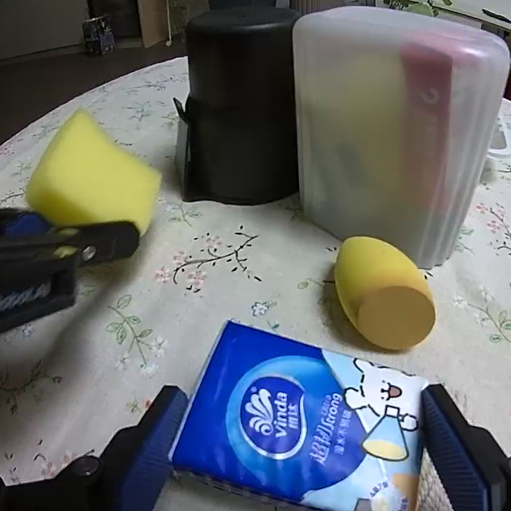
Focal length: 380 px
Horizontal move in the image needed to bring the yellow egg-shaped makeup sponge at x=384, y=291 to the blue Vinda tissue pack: left.
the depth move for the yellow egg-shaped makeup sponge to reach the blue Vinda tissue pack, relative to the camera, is closer
